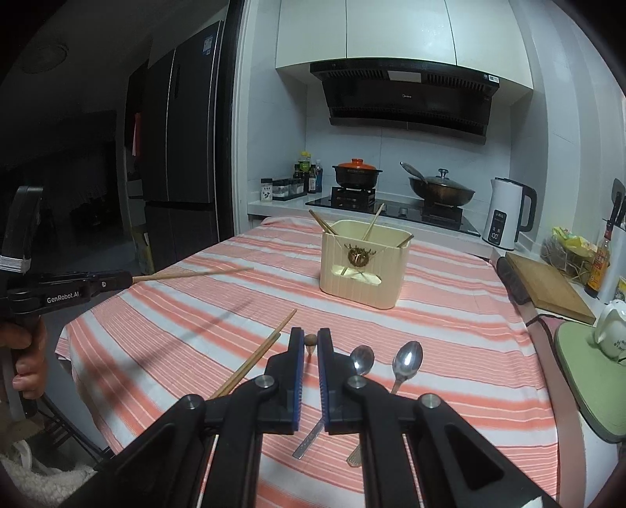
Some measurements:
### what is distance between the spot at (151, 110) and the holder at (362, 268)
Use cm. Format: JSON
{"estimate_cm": 168.5}

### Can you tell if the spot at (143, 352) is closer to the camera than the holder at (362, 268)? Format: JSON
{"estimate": true}

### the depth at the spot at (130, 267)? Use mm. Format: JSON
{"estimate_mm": 2212}

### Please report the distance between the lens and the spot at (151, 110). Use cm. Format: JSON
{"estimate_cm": 107.1}

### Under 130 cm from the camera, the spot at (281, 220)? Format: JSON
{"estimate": true}

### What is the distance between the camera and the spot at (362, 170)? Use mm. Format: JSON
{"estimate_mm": 1017}

